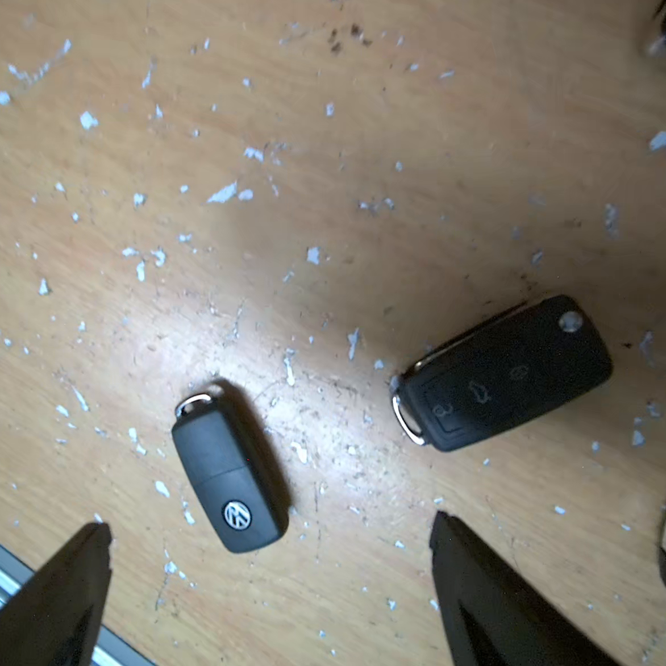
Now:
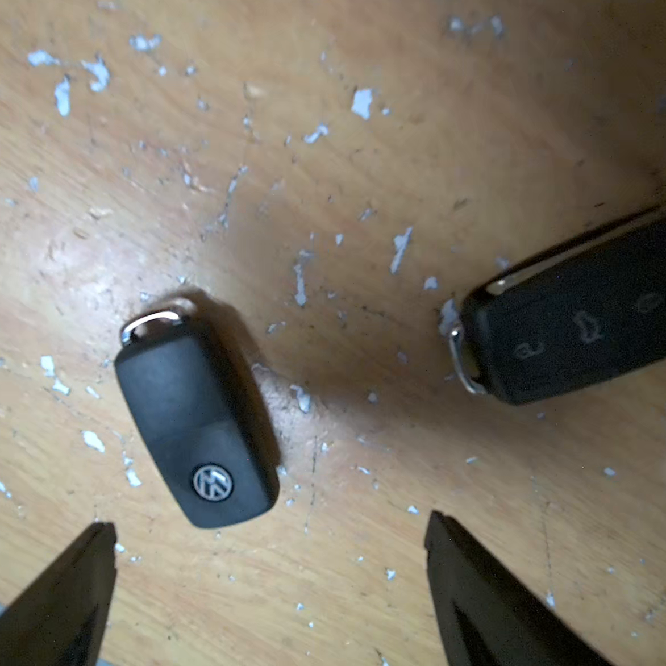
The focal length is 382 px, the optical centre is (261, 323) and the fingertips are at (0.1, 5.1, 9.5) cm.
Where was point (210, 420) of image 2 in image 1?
[233, 467]
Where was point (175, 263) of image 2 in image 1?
[208, 362]
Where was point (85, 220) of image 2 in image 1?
[154, 339]
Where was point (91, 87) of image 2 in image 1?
[156, 264]
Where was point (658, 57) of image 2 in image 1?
[502, 206]
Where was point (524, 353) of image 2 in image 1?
[440, 412]
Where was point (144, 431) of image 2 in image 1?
[191, 478]
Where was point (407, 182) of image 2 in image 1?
[349, 299]
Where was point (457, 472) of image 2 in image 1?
[429, 511]
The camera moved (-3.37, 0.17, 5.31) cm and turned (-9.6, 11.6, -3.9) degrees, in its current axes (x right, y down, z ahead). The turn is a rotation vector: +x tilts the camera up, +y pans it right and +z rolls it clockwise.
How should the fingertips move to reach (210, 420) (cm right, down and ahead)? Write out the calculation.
Match in image 1: (233, 467)
Lens distortion: small
With the camera's turn undone = (233, 467) rotated by (9.6, -11.6, 3.9) degrees = (148, 397)
Shift in x = 148 - 210 = -62 px
Pixels from centre = 148 - 261 = -113 px
Depth = (focal length * move right - pixels from centre * move ahead) / shift = (382 * (-3.37) - (-113) * 5.31) / (-62) = (-1287.34 - (-600.03)) / (-62) = -687.31 / (-62) = 11.1 cm
Right of the camera ~ -1.5 cm
Down from the camera ~ 2.6 cm
Offset = (right, down, depth) - fingertips = (-1.5, 2.6, 11.1) - (0.1, 5.1, 9.5) = (-1.6, -2.5, 1.6) cm
Between the fingers? no
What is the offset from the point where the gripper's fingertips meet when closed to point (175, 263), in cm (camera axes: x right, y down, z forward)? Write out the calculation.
Match in image 1: (208, 362)
Lens distortion: small
With the camera's turn undone = (208, 362) rotated by (9.6, -11.6, 3.9) degrees = (125, 291)
Shift in x = 125 - 175 = -50 px
Pixels from centre = 125 - 261 = -136 px
Depth = (focal length * move right - pixels from centre * move ahead) / shift = (382 * (-3.37) - (-136) * 5.31) / (-50) = (-1287.34 - (-722.16)) / (-50) = -565.18 / (-50) = 11.3 cm
Right of the camera = (x - centre x) * depth / focal length = (175 - 261) * 11.3 / 382 = -2.5 cm
Down from the camera = (y - centre y) * depth / focal length = (263 - 323) * 11.3 / 382 = -1.8 cm
Offset = (right, down, depth) - fingertips = (-2.5, -1.8, 11.3) - (0.1, 5.1, 9.5) = (-2.6, -6.9, 1.8) cm
Between the fingers? no
